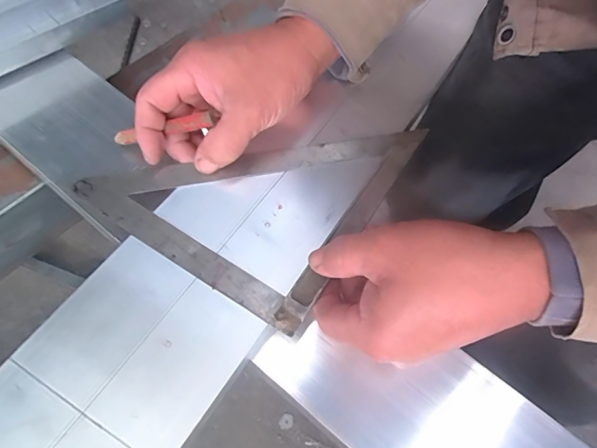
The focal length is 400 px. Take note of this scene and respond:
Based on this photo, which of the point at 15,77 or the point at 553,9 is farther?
the point at 15,77

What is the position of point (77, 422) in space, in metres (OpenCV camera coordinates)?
(-0.126, 0.114, 0.246)

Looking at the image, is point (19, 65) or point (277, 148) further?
point (19, 65)

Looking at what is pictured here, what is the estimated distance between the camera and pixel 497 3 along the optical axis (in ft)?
1.27

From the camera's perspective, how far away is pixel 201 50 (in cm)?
28.9

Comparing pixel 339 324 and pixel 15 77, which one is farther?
pixel 15 77

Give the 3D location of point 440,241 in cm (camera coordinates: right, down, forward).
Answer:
(7.8, 1.0, 21.5)

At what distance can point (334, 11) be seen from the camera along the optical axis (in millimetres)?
303

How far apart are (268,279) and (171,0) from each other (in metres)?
1.36

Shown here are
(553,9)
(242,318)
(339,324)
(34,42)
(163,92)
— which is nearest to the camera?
(339,324)

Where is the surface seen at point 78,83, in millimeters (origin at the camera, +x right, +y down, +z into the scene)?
(-238, -153, 464)

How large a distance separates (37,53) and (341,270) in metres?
0.36

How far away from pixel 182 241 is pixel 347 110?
176 mm

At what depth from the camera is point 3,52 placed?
0.39 meters

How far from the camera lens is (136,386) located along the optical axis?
255 millimetres

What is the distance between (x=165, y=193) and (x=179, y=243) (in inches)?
1.78

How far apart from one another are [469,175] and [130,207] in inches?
11.55

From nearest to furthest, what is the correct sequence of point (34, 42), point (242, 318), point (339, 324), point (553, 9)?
point (339, 324), point (242, 318), point (553, 9), point (34, 42)

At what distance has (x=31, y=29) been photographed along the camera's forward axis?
1.287ft

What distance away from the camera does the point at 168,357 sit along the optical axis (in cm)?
26.2

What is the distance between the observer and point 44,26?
15.60 inches

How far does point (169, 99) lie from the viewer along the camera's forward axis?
306 mm

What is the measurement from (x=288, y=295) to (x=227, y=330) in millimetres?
45
